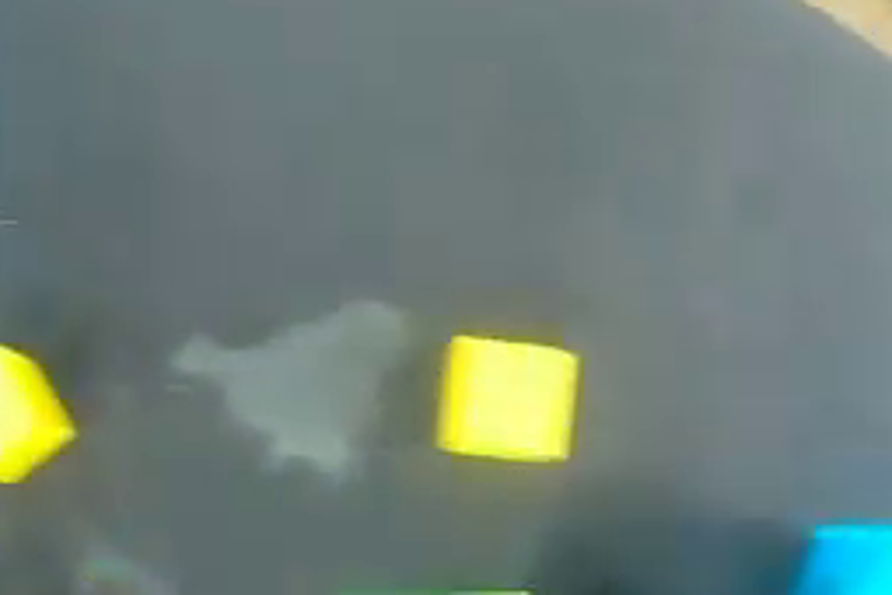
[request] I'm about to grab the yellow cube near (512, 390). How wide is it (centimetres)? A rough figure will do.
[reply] approx. 4cm
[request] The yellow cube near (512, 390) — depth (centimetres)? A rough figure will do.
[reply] approx. 20cm
